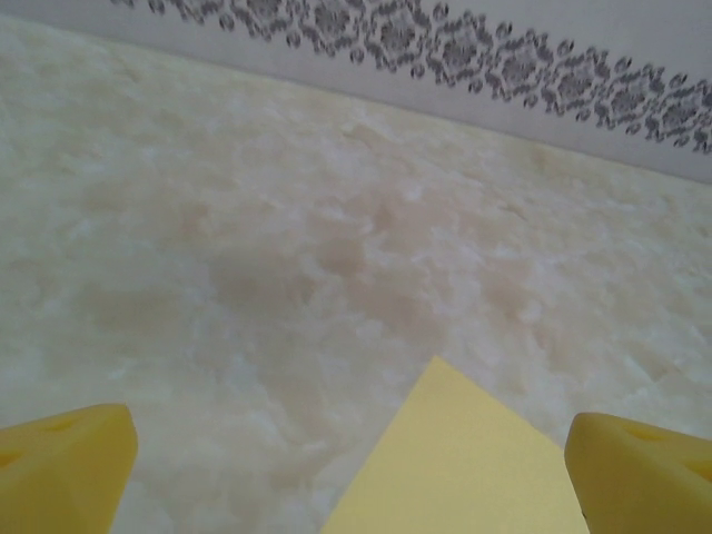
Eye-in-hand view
Operator: Depth to the spot at pixel [254, 255], please.
Robot: Looks like 312mm.
Operator: Depth to the patterned wall at [445, 56], please.
Robot: Looks like 412mm.
Operator: Depth to the spot at pixel [573, 310], please.
Robot: Looks like 354mm.
Operator: Depth to the spot at pixel [640, 416], please.
Robot: Looks like 312mm.
Operator: Depth to the spot at pixel [596, 120], please.
Robot: Looks like 459mm.
Operator: Depth to the spot at pixel [224, 486], please.
Robot: Looks like 230mm.
Operator: Estimate the depth separation of the spot at pixel [66, 33] relative to the spot at pixel [259, 306].
Robot: Just about 106mm.
